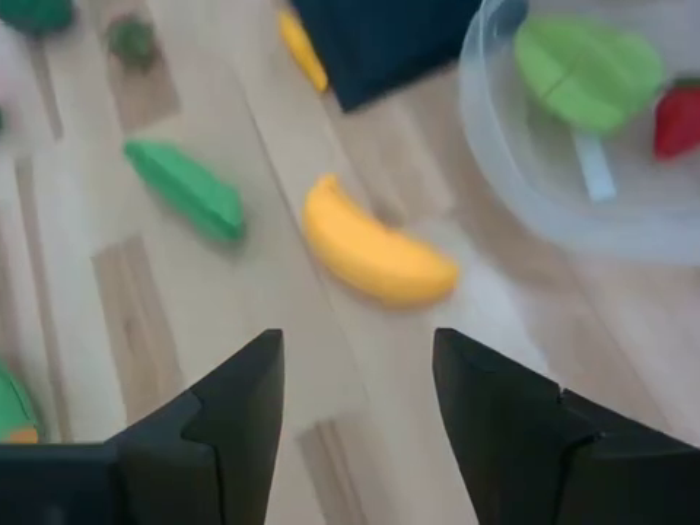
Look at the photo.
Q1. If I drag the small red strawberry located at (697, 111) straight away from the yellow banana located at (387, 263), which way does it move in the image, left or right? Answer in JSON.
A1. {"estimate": "right"}

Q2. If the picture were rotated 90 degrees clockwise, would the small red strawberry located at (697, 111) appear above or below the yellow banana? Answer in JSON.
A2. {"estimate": "below"}

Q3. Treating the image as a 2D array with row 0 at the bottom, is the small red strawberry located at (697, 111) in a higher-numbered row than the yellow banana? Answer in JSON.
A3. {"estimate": "yes"}

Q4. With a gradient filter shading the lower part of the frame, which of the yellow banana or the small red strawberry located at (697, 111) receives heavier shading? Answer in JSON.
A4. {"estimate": "the yellow banana"}

